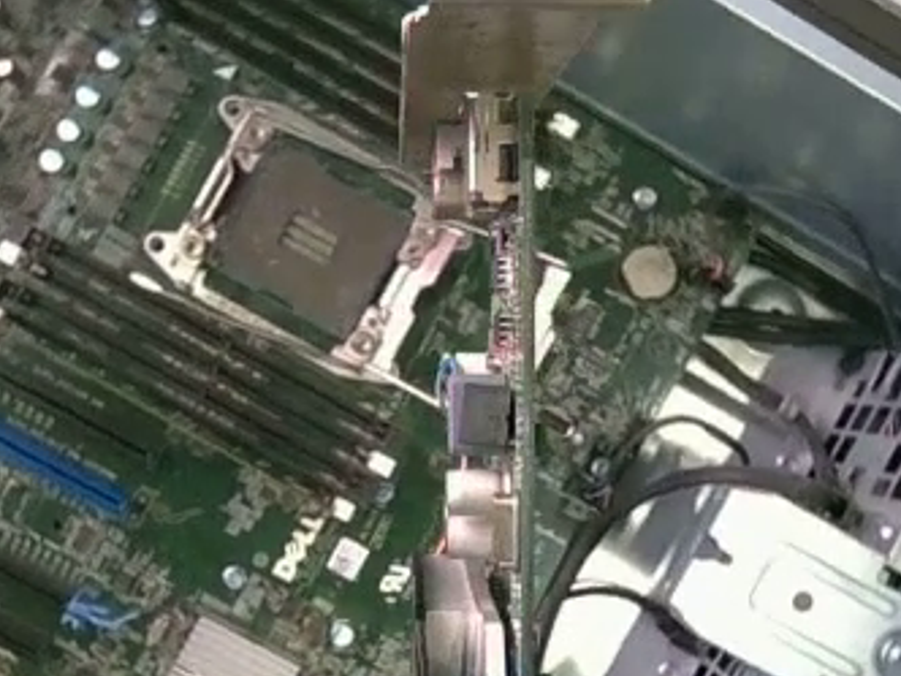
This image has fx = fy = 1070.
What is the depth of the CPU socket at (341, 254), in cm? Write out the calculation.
Real size ≈ 8.7 cm
Endpoints: (204, 186), (420, 294)
Size in the image = √((420 - 204)² + (294 - 186)²) = 241 px
Depth = focal length · real size / size in the image = 1070 · 8.7 / 241 = 38.6 cm
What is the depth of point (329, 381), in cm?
38.7
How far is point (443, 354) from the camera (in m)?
0.391
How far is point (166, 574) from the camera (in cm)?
38.9
